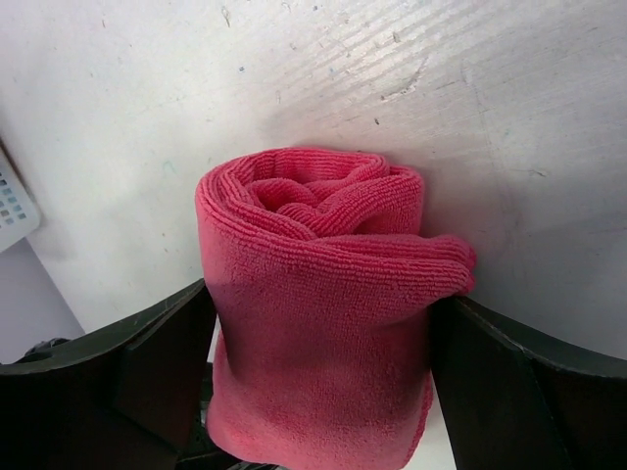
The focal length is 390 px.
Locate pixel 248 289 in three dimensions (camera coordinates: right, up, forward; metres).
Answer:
(-0.020, -0.013, 0.107)

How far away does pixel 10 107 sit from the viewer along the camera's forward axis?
0.365 m

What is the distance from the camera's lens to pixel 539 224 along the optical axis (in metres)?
0.113

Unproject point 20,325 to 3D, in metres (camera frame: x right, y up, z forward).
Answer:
(-0.485, -0.136, 0.613)

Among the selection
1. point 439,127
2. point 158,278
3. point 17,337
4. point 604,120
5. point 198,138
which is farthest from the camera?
point 17,337

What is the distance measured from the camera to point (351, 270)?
97 millimetres

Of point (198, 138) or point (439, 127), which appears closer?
point (439, 127)

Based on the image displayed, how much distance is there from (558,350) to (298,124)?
11.7cm

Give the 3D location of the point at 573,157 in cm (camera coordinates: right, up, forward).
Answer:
(6.6, 2.2, 10.0)

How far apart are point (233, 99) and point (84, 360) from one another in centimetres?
13.1

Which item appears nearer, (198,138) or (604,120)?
(604,120)

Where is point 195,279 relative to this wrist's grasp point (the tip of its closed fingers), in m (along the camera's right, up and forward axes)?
(-0.090, -0.010, 0.129)

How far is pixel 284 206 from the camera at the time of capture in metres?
0.120

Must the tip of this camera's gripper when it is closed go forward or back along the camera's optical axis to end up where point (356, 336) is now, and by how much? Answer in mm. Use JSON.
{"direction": "back", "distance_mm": 42}

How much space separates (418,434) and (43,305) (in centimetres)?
70.2

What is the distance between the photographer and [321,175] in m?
0.137

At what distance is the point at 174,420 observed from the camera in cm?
10.7

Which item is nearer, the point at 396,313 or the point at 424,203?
the point at 396,313

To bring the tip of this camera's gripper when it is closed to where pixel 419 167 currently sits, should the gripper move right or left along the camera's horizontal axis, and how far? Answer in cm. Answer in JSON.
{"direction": "right", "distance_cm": 3.4}

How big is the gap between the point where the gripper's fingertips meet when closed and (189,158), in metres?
0.114

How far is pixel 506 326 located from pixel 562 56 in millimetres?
67

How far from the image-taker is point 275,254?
9.9 centimetres

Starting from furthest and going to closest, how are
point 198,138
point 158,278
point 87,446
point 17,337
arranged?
point 17,337 > point 158,278 > point 198,138 > point 87,446

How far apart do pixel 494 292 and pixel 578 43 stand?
0.253 feet

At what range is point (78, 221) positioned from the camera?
1.286 ft

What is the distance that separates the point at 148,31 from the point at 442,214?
16.5 centimetres

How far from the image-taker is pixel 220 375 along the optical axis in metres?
0.140
